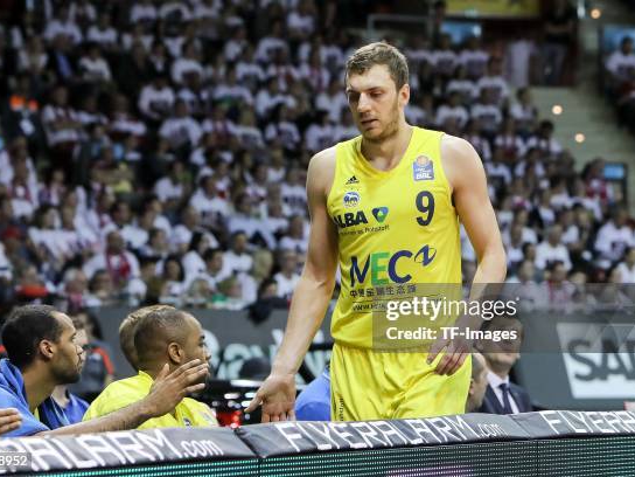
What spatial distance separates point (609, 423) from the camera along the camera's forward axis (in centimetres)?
544

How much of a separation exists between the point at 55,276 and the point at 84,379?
161 inches

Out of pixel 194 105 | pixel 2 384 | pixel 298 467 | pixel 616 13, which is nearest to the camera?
pixel 298 467

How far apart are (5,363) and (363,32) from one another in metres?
20.6

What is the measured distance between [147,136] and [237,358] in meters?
7.63

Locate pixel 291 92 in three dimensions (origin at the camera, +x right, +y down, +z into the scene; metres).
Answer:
(-0.42, -2.32, 22.70)

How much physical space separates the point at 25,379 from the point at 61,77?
15014mm

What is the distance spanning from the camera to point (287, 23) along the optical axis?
2458 cm

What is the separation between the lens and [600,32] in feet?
89.1

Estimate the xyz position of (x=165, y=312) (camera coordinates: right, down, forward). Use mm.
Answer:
(-717, 349, 6679)

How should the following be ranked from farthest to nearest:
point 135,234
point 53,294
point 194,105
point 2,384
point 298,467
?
point 194,105
point 135,234
point 53,294
point 2,384
point 298,467

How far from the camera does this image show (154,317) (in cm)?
670

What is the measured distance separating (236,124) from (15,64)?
3410 mm

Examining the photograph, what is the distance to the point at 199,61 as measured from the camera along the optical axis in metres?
22.3

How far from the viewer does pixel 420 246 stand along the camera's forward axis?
591 cm

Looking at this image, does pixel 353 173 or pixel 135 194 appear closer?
pixel 353 173

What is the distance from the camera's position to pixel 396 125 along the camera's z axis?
6.01m

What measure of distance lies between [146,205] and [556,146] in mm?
8942

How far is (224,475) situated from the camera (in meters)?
4.31

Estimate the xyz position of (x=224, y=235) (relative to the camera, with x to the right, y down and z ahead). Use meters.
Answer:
(-1.22, -0.04, 18.66)

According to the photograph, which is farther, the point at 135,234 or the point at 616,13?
the point at 616,13

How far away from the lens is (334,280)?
6313mm

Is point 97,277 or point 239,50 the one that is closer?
point 97,277
